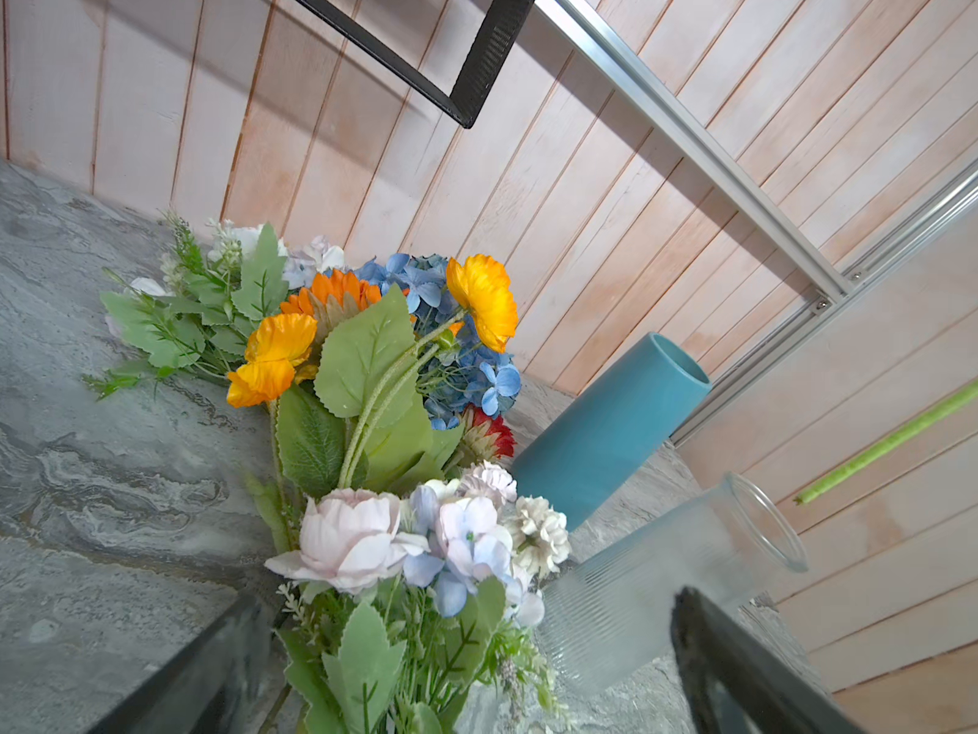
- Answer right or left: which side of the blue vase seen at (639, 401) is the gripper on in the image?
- Left.
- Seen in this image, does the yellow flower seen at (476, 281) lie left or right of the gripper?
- Right.
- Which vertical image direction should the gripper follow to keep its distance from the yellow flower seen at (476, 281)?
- Down.
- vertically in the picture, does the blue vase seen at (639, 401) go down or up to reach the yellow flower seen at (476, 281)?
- Up.
